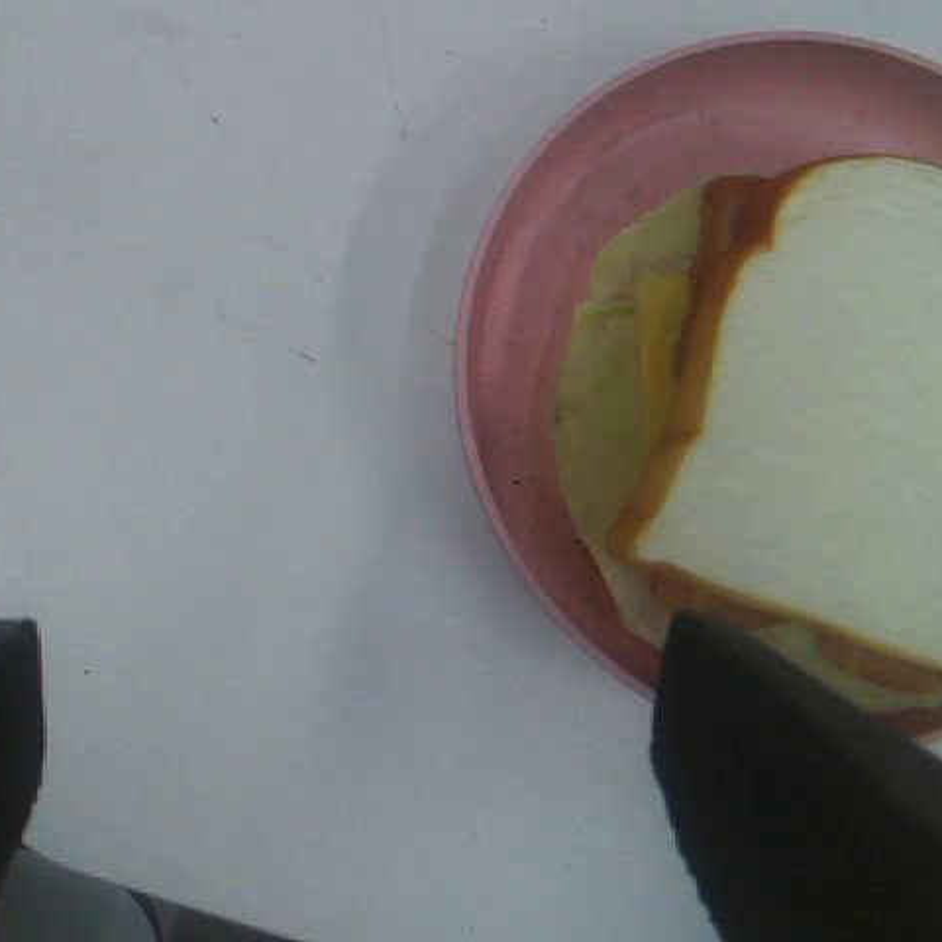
end effector to the white-bread sandwich located at 821,413 axial:
14.2 cm
side offset from the gripper to the round pink plate located at 507,295:
5.2 cm to the right
fingertip-to-white-bread sandwich located at 821,413 lateral offset:
12.7 cm to the right
